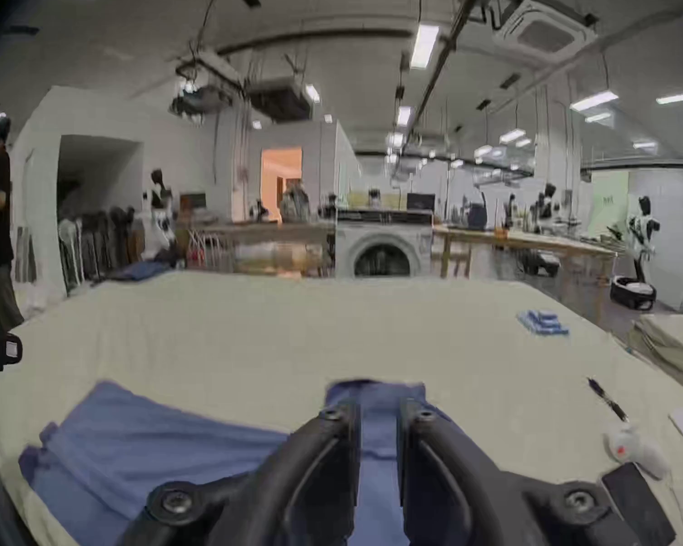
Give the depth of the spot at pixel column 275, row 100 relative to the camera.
~4.76 m
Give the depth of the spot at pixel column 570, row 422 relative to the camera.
~0.25 m
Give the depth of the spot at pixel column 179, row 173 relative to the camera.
~4.82 m
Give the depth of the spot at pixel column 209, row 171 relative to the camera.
~5.72 m
